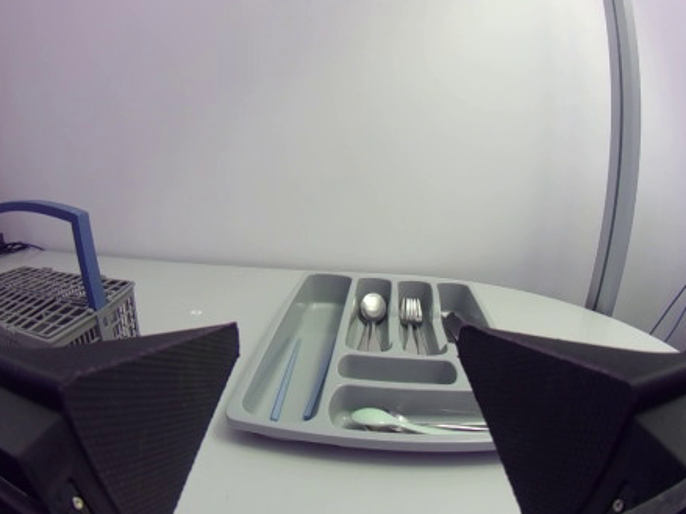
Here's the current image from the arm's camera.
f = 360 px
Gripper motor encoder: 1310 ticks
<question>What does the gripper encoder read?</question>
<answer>The gripper motor encoder reads 1310 ticks.</answer>
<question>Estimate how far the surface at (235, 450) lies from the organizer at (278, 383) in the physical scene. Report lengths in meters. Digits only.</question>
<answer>0.11</answer>
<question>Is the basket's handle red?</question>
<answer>No, the basket's handle is blue.</answer>
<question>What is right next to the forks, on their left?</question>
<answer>The metal spoons.</answer>
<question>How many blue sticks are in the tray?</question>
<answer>There are two blue sticks in the tray.</answer>
